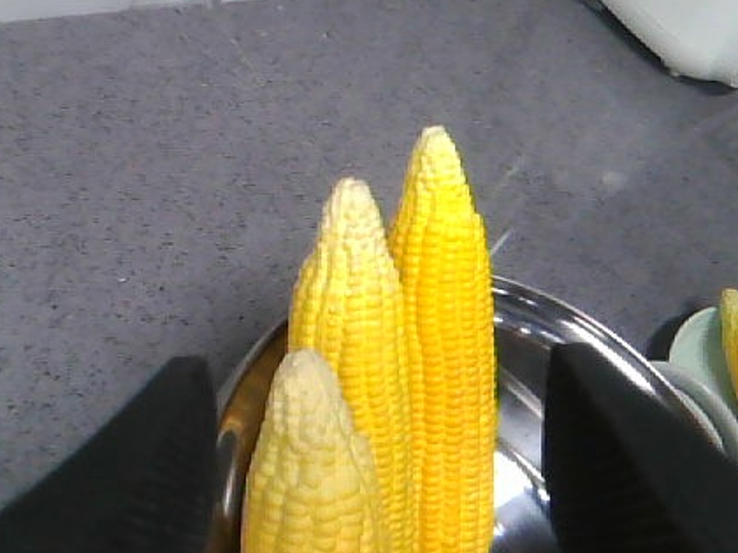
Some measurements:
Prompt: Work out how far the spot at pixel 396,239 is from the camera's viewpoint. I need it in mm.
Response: 339mm

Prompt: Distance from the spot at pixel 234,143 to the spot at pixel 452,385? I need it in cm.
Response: 29.9cm

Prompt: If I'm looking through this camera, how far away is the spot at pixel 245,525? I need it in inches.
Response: 10.6in

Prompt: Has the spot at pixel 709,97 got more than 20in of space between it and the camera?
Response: yes

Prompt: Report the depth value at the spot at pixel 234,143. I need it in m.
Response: 0.581m

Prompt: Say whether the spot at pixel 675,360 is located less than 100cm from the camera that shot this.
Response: yes

